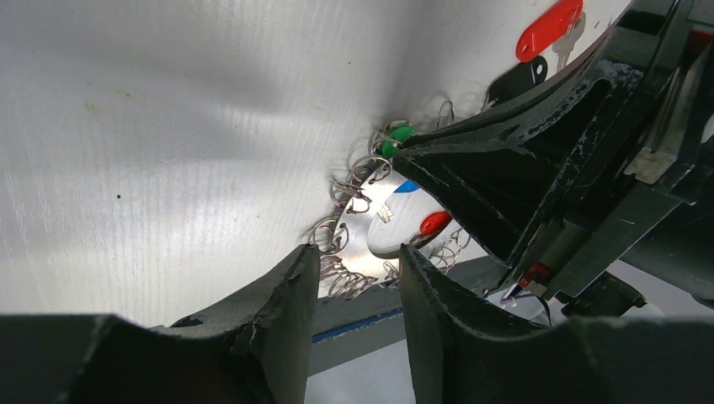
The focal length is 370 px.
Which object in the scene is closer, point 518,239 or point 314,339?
point 518,239

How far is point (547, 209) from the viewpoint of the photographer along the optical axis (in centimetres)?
12.8

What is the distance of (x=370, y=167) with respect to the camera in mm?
220

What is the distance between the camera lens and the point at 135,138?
0.138 metres

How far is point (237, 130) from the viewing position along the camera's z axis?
160 millimetres

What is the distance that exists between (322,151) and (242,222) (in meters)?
0.057

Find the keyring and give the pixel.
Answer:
[370,227]

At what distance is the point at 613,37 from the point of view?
0.325 feet

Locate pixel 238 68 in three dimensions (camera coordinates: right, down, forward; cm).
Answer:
(-4.9, -5.5, 14.5)

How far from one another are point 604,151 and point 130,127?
0.521 ft

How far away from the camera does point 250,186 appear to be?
7.12 inches

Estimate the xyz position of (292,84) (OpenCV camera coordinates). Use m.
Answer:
(-0.031, -0.054, 0.162)

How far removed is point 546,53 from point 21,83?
272mm

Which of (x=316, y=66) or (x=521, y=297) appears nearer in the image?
(x=316, y=66)

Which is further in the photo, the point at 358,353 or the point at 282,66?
the point at 358,353

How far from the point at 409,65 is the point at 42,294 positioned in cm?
20.0

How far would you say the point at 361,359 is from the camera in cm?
39.8

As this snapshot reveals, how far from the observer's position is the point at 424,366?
0.091 meters
